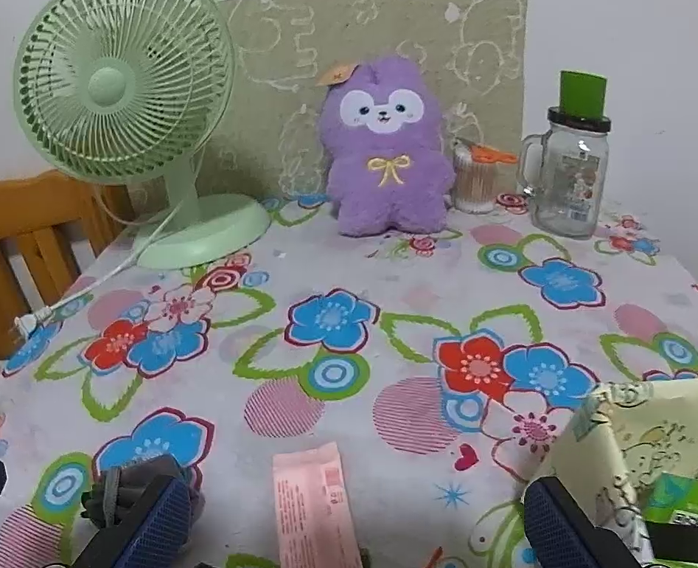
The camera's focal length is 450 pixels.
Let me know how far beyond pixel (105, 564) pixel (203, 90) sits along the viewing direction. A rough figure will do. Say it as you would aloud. thirty centimetres
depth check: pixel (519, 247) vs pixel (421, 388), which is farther pixel (519, 247)
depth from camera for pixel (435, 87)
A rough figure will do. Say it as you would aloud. fifty-five centimetres
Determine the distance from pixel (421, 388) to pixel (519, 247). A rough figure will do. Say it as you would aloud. twenty-four centimetres
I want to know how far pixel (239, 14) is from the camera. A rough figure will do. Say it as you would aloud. fifty centimetres
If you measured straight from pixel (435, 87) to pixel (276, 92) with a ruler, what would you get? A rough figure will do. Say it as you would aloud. twenty centimetres
